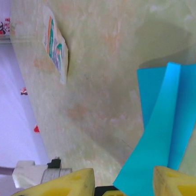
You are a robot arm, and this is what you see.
(1) Tell me the sideways distance I'd have to cover to line up with the small printed card seen at (56, 47). Reply in plain English.
Solution: Best guess: 11.0cm to the left.
(2) if the hand moves 11cm straight ahead, does it still fall short of the small printed card seen at (56, 47)
Write 1 for yes and 0 for no.
Solution: 1
(3) In image space from the wrist cam, does the gripper go up or down toward the small printed card seen at (56, 47)? Reply in plain English.
Solution: Head up to aim at the small printed card seen at (56, 47).
